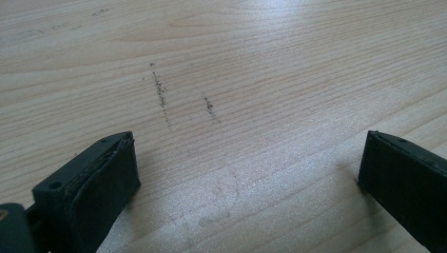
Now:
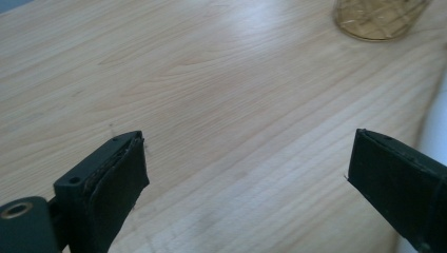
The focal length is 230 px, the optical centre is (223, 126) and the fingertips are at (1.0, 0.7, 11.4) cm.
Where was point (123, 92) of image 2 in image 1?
[173, 21]
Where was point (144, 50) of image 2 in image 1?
out of view
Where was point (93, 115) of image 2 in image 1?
[123, 46]
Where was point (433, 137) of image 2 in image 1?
out of view
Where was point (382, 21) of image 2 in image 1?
out of view
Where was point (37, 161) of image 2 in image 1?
[26, 101]
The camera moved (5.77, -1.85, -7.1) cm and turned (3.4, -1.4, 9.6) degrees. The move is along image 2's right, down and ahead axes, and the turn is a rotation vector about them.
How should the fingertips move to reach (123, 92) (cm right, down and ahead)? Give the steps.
Match in image 1: (173, 21)
Lens distortion: small
Without the rotation = (173, 21) rotated by (-3.4, 1.4, -9.6) degrees = (165, 47)
Parallax in y = 47 - 92 = -45 px
Pixels from centre = 47 - 126 = -79 px
Depth = (focal length * move down - pixels from centre * move ahead) / parallax = (230 * (-1.85) - (-79) * (-7.1)) / (-45) = (-425.5 - 560.9) / (-45) = -986.4 / (-45) = 21.9 cm
Right of the camera = (x - centre x) * depth / focal length = (123 - 223) * 21.9 / 230 = -9.5 cm
Down from the camera = (y - centre y) * depth / focal length = (92 - 126) * 21.9 / 230 = -3.2 cm
Offset = (right, down, depth) - fingertips = (-9.5, -3.2, 21.9) - (1.0, 0.7, 11.4) = (-10.5, -3.9, 10.5) cm
Between the fingers? no
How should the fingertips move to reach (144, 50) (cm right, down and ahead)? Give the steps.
Match in image 1: out of view, so can't triangulate
Depth by eye: about 24.2 cm
Right of the camera = (x - centre x) * depth / focal length = (144 - 223) * 24.2 / 230 = -8.3 cm
Down from the camera = (y - centre y) * depth / focal length = (50 - 126) * 24.2 / 230 = -8.0 cm
Offset = (right, down, depth) - fingertips = (-8.3, -8.0, 24.2) - (1.0, 0.7, 11.4) = (-9.3, -8.7, 12.8) cm
Between the fingers? no
